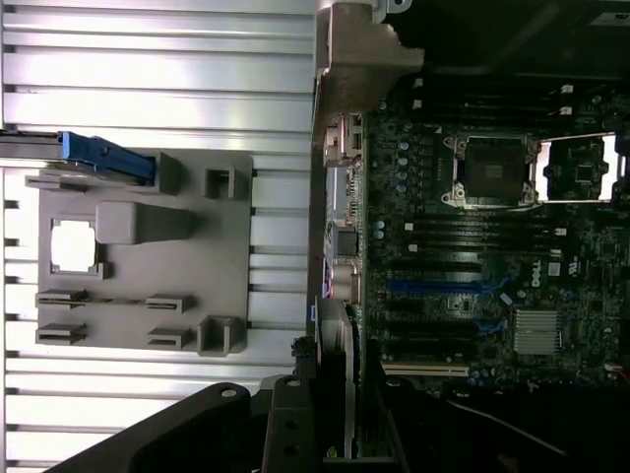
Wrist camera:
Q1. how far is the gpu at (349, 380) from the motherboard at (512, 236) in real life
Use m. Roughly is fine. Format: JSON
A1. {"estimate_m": 0.32}

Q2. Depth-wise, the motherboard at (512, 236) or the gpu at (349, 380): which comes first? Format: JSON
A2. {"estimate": "gpu"}

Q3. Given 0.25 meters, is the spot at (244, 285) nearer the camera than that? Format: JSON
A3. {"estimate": false}

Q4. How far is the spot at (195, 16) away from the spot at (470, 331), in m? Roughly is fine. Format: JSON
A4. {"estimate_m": 0.43}

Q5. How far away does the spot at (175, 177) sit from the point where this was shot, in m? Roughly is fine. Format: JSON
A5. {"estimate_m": 0.39}

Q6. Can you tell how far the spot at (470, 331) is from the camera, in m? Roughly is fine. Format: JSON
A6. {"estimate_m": 0.39}

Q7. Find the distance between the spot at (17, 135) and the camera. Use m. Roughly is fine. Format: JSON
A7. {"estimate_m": 0.25}

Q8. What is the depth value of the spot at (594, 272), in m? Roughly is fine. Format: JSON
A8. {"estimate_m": 0.39}

